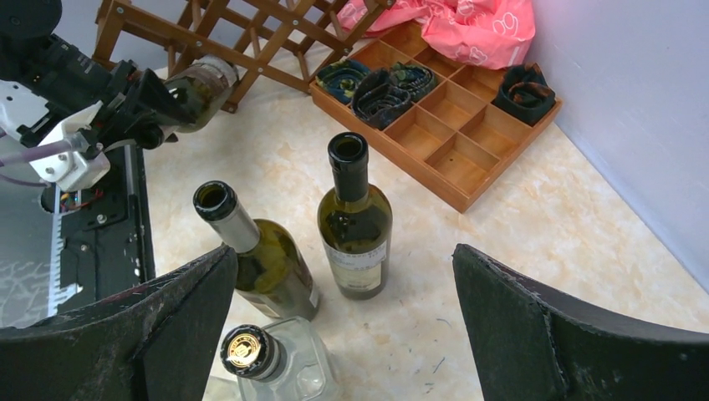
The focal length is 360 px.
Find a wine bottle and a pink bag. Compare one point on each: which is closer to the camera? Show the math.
Wine bottle: at (355, 208), depth ≈ 31.8 cm
Pink bag: at (478, 31), depth ≈ 59.5 cm
Compare the depths: 31.8 < 59.5
Answer: wine bottle
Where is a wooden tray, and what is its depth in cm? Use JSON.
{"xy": [454, 142], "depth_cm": 59.2}
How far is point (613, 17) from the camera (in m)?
0.49
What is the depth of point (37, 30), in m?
0.28
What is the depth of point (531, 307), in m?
0.09
